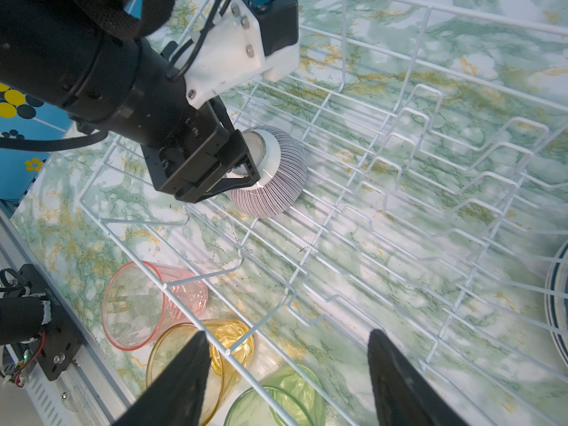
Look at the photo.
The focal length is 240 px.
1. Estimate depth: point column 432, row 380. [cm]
23.9 centimetres
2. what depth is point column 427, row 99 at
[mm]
296 millimetres
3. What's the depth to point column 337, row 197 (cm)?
30.5 centimetres
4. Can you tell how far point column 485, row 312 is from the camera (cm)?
23.7 centimetres
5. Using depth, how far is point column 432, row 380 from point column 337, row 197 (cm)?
20.3 centimetres
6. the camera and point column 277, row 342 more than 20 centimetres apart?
yes
